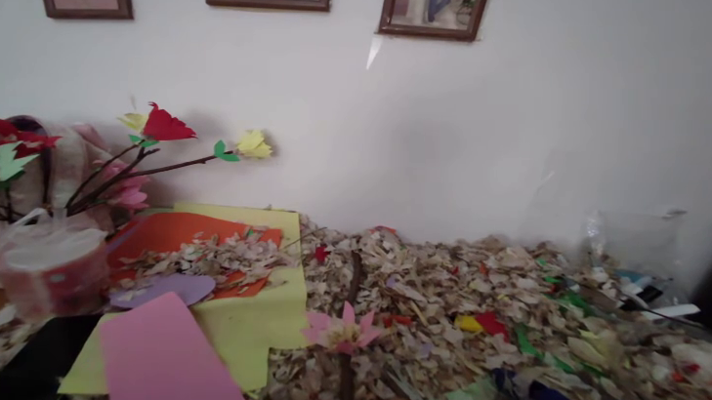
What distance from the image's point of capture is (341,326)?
0.428 meters

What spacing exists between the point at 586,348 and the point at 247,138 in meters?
0.618

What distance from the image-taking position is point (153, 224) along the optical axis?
0.584m

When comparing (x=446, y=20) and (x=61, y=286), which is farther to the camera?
(x=446, y=20)

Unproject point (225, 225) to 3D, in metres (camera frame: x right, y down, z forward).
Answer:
(-0.252, 0.063, 0.601)

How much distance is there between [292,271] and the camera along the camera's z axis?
0.535m

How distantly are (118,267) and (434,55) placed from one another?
2.249 feet

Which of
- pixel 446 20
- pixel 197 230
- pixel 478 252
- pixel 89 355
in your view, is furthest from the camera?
pixel 478 252

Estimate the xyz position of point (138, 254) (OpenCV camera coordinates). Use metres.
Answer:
(-0.367, 0.120, 0.524)

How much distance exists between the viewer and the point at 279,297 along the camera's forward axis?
45.5 cm

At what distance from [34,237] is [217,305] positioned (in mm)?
249

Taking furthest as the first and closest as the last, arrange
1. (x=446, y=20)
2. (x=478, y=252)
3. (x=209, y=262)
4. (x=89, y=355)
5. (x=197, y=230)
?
(x=478, y=252) → (x=197, y=230) → (x=209, y=262) → (x=446, y=20) → (x=89, y=355)

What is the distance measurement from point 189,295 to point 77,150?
0.340 metres

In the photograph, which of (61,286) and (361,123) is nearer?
(61,286)

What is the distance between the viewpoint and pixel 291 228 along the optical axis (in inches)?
23.92

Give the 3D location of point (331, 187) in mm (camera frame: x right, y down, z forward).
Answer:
(-49, -36, 612)

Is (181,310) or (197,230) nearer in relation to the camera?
(181,310)

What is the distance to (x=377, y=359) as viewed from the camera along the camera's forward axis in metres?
0.424

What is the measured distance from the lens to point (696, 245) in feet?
2.121

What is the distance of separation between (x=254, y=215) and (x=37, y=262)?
32.8 cm

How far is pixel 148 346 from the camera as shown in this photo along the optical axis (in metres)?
0.362

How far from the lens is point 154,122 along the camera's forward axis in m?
0.415

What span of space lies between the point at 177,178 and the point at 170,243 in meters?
0.158
